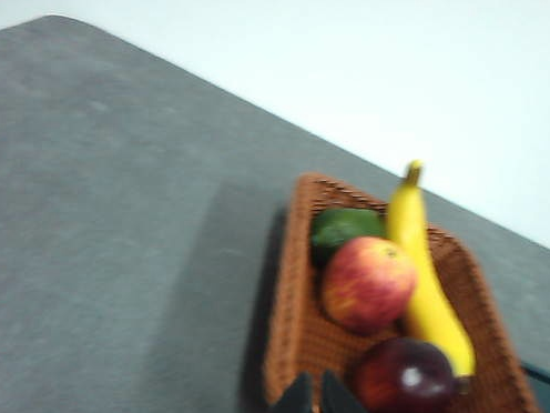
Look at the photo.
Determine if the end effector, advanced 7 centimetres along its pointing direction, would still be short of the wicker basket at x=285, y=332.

Yes.

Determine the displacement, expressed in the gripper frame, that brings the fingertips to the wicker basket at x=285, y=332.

Left 1.9 centimetres / down 6.3 centimetres / forward 14.6 centimetres.

